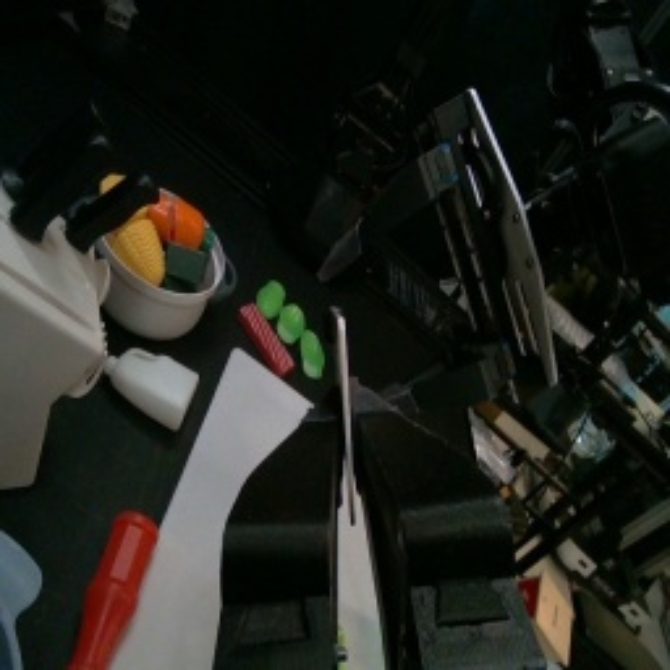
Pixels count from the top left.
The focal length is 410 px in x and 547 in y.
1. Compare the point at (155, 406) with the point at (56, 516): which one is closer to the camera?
point at (56, 516)
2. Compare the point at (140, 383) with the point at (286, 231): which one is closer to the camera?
point at (140, 383)
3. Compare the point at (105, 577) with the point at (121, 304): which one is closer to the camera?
point at (105, 577)
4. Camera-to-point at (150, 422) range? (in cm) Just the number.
35.0
